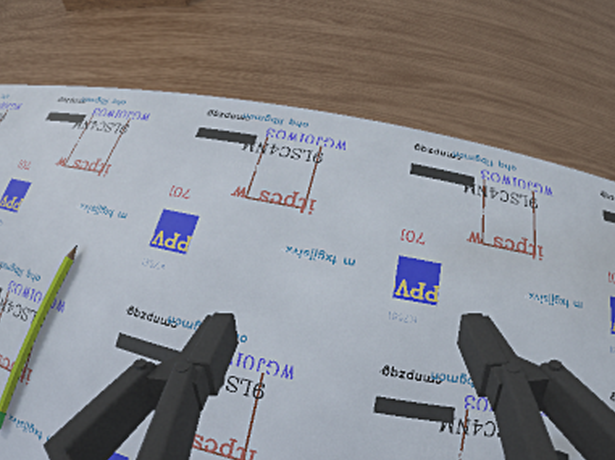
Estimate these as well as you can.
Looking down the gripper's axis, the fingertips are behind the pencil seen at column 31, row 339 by 4.2 cm.
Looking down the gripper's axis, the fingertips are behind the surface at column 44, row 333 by 5.1 cm.
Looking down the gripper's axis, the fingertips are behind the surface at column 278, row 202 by 12.8 cm.
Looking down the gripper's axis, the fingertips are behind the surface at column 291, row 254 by 10.3 cm.
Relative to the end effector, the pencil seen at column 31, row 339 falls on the left.
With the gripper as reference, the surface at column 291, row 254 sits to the left.
